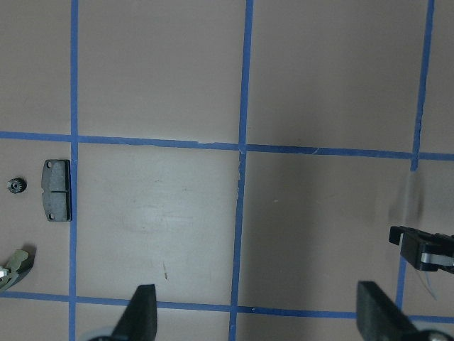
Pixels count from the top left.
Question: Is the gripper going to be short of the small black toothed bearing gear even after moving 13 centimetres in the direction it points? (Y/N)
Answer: Y

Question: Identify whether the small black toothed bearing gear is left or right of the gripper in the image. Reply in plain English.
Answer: Pretty sure it's left.

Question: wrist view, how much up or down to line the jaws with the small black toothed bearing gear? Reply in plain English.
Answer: About 0.3 centimetres up.

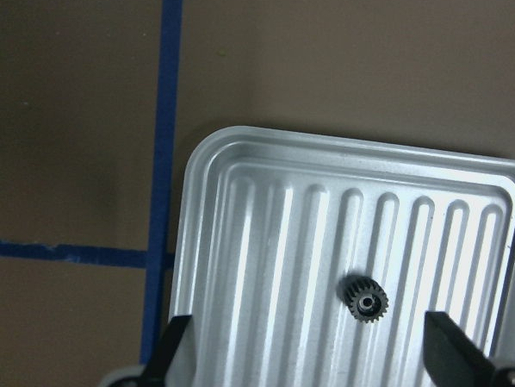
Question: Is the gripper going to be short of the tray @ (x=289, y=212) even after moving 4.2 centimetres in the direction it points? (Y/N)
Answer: Y

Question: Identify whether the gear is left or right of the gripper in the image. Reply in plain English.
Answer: Pretty sure it's right.

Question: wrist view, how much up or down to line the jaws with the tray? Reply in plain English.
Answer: About 3.4 centimetres up.

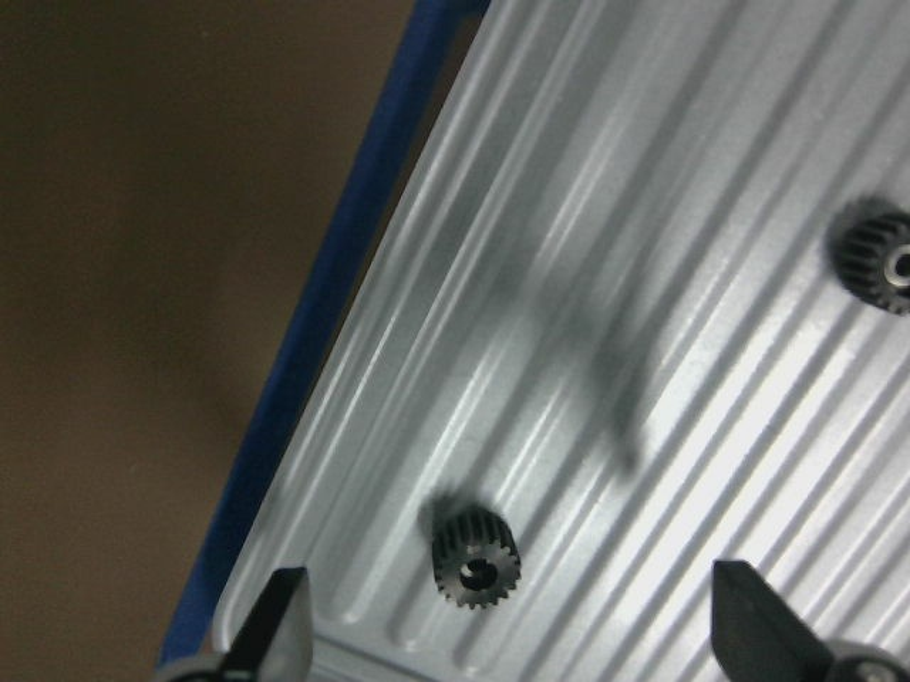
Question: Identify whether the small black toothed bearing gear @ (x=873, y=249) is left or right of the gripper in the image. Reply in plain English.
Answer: Pretty sure it's right.

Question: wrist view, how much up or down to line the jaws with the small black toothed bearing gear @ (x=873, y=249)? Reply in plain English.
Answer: About 7.9 centimetres up.

